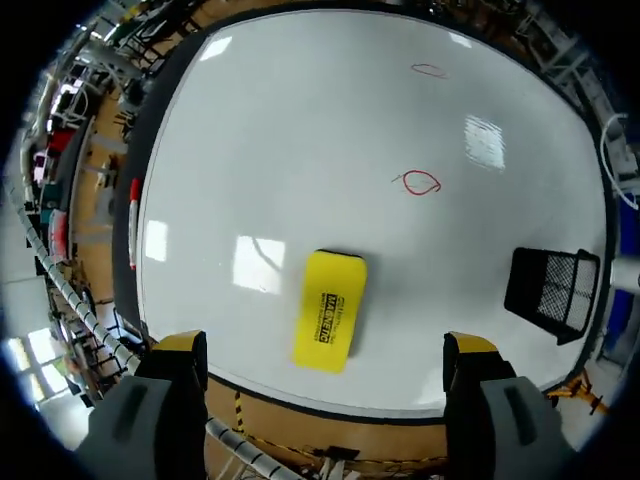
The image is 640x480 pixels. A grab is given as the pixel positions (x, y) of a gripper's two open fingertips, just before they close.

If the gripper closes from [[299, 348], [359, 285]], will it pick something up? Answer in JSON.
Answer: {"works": false, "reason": "too_narrow"}

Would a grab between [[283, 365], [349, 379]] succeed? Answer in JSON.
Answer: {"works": false, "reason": "misses"}

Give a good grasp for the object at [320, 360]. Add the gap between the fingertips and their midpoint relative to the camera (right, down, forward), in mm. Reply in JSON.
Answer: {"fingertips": [[292, 302], [367, 318]], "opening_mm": 71, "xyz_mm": [4, 61, 187]}

